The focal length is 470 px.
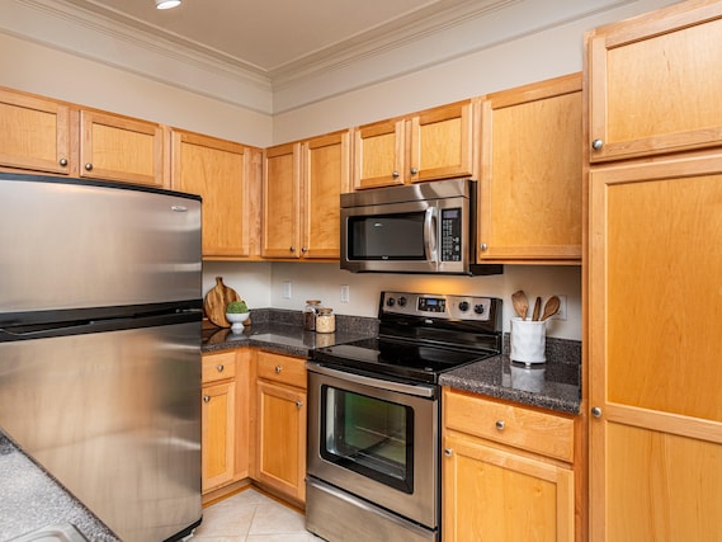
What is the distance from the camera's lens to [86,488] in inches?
71.0

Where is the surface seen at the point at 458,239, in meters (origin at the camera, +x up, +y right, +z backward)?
(0.14, 0.43, -2.08)

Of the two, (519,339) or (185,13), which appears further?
(185,13)

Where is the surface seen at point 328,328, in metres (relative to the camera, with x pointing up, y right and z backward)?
(-0.35, -0.20, -2.91)

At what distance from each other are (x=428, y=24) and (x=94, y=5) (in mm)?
1721

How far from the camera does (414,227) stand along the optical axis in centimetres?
223

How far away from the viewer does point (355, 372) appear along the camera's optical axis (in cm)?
212

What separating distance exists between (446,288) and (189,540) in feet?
5.85

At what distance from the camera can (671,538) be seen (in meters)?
1.35

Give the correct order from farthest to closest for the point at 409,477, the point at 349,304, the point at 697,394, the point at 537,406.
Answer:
the point at 349,304 > the point at 409,477 > the point at 537,406 > the point at 697,394

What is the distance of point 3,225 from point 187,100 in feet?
5.46

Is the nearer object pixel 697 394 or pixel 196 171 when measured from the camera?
pixel 697 394

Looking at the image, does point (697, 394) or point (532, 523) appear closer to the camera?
point (697, 394)

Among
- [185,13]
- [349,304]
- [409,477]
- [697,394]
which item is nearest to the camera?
[697,394]

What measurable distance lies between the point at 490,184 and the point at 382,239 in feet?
1.96

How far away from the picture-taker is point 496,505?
172 cm

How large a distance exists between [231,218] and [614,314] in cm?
218

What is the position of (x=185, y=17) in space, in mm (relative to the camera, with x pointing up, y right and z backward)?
(1348, -930, -2497)

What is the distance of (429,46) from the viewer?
2.59 meters

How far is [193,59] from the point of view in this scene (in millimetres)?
2942

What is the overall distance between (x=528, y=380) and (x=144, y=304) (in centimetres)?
160

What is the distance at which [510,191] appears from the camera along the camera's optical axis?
1985 millimetres

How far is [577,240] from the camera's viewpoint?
180 centimetres
